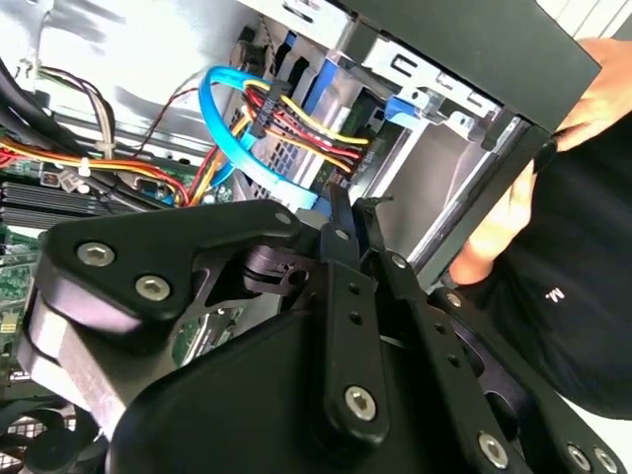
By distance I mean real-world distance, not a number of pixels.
> Measure the spot at x=197, y=327 to the spot at x=101, y=410, straight line. Tell me briefly.
About 28 centimetres.
> closer one? the spot at x=416, y=104 / the spot at x=197, y=327
Answer in a sentence.
It's the spot at x=416, y=104.
> how far past the spot at x=101, y=410 is the spot at x=564, y=381, depth-wise
Tell me briefly.
About 52 centimetres further away.
